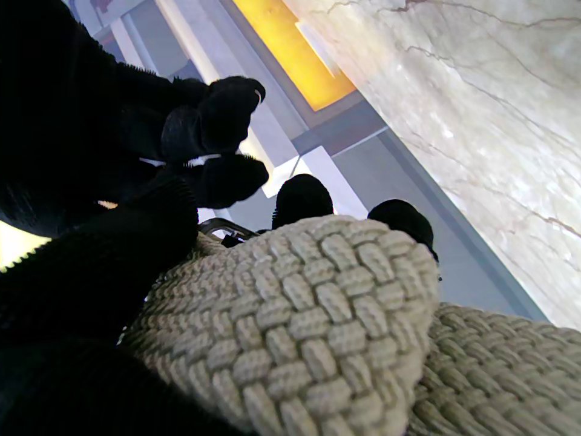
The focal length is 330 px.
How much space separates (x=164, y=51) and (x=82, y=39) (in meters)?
0.500

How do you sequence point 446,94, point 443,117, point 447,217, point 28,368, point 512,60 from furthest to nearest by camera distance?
point 447,217
point 443,117
point 446,94
point 512,60
point 28,368

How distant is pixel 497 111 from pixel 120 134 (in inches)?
9.22

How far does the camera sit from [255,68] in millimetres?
516

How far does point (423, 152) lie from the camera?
407 mm

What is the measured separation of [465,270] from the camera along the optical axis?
1.262 feet

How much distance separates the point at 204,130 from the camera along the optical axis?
12.7cm

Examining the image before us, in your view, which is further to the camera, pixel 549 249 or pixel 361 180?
pixel 361 180

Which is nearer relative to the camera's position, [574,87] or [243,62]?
[574,87]

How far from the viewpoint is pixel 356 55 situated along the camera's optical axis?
0.411m

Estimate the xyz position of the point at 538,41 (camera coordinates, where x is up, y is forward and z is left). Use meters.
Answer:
(0.084, 0.176, -0.117)

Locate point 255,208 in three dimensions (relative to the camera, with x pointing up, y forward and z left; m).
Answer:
(0.012, 0.445, 0.049)

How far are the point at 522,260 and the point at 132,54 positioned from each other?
64.4cm

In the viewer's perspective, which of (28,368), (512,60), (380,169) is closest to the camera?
(28,368)

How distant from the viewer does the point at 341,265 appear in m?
0.062

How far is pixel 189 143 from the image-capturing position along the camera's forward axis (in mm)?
130

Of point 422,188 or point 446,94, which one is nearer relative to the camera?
point 446,94

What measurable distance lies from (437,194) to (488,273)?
0.333 ft

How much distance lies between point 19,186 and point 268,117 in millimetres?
404

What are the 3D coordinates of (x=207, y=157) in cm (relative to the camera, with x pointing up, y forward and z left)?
(2.5, 13.7, 3.5)

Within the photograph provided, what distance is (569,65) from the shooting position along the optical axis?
0.170 metres

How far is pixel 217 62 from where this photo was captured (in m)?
0.531

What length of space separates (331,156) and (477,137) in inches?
7.79
